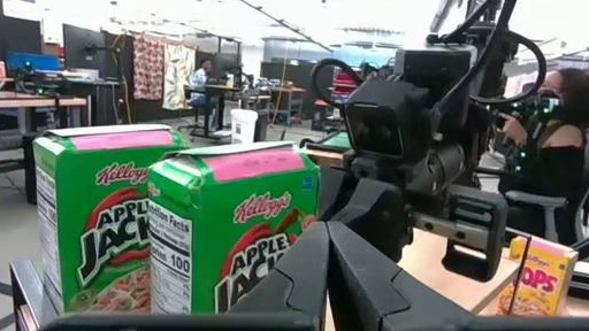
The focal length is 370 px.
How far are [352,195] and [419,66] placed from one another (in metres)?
0.121

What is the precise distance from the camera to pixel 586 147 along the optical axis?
1551 millimetres

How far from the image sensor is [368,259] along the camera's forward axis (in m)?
0.079

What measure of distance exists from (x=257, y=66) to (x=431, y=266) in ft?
17.329

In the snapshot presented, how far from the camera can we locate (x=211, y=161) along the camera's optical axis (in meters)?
0.154

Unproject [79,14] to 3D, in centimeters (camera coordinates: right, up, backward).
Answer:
(-272.8, 192.2, -476.2)

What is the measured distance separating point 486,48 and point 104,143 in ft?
0.865

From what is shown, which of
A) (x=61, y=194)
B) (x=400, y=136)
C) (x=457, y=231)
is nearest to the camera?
(x=61, y=194)

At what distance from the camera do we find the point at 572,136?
1556 millimetres

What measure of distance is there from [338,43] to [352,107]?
5.139 meters

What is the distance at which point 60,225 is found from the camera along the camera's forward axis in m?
0.186

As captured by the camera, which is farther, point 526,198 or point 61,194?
point 526,198

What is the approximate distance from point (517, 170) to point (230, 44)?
445.3cm

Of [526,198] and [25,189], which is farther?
[25,189]

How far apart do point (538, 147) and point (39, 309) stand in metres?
1.870

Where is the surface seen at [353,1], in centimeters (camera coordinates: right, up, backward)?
(77.9, 215.2, -494.1)

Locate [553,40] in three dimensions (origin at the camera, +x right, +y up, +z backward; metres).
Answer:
(2.832, 1.362, -4.057)

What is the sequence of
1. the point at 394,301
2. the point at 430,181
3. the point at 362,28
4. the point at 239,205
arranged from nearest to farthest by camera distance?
the point at 394,301 → the point at 239,205 → the point at 430,181 → the point at 362,28

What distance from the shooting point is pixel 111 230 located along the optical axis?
0.668 feet

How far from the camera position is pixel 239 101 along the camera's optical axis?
5.552 m

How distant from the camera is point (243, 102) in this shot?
218.87 inches

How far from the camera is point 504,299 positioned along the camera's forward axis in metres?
0.531

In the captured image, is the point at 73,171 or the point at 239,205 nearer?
the point at 239,205
